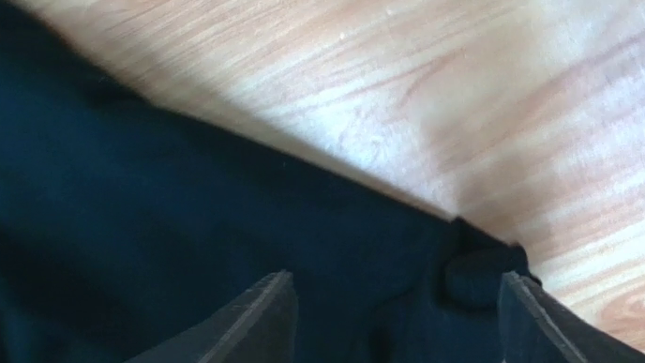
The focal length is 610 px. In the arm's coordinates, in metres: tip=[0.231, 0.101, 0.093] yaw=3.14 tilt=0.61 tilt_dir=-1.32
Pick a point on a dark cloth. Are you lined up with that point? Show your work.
Dark cloth: at (45, 219)
Where the gripper would land if lowered straight down: (437, 202)
Offset right in the picture ≈ -0.167 m
Offset up in the picture ≈ -0.011 m
Picture right, in the arm's axes = (cos(yaw), sin(yaw)) = (cos(3.14), sin(3.14)) = (-1.000, 0.002)
Picture up, in the arm's axes = (-sin(yaw), cos(yaw)) = (-0.002, -1.000)
Move = offset right * picture right + offset up * picture up = -0.167 * (-1.000, 0.002) + (-0.011) * (-0.002, -1.000) = (0.167, 0.011) m
Goal = tip + move = (0.231, 0.101) + (0.167, 0.011) = (0.398, 0.112) m
Distance to move = sqrt(0.167^2 + 0.011^2) = 0.167 m
Lined up (within 0.02 m)? 0.167 >= 0.02, so no
